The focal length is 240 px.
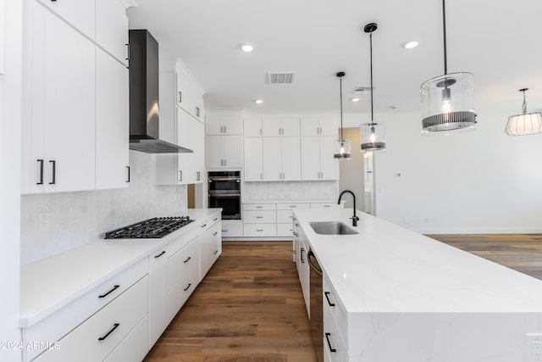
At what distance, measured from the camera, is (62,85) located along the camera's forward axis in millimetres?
1323

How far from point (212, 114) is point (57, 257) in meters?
4.13

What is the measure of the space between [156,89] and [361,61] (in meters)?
2.49

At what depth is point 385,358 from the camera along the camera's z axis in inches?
35.7

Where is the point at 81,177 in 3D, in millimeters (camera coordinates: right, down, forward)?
(-1159, -21, 1450)

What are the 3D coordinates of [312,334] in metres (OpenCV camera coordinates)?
(0.36, 1.33, 2.06)

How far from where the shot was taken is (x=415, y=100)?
471 cm

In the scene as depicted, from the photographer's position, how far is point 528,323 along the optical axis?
869mm

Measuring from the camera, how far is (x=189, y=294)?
8.61 feet

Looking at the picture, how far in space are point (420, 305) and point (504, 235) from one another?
6.62m

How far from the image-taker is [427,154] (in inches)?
221

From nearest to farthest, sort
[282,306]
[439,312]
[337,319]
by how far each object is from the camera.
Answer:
[439,312], [337,319], [282,306]

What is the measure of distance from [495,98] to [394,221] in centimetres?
310

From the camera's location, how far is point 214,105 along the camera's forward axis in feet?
16.0

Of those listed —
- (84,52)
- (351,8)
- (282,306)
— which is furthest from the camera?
(282,306)

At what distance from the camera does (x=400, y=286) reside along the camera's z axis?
110cm

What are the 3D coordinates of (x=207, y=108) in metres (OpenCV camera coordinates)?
(-1.37, -1.55, 5.09)

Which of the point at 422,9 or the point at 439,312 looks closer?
the point at 439,312

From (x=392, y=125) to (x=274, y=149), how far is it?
289 centimetres

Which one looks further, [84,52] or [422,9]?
[422,9]

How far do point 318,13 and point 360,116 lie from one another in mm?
3949

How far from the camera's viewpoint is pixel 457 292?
1.03m

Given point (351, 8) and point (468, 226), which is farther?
point (468, 226)
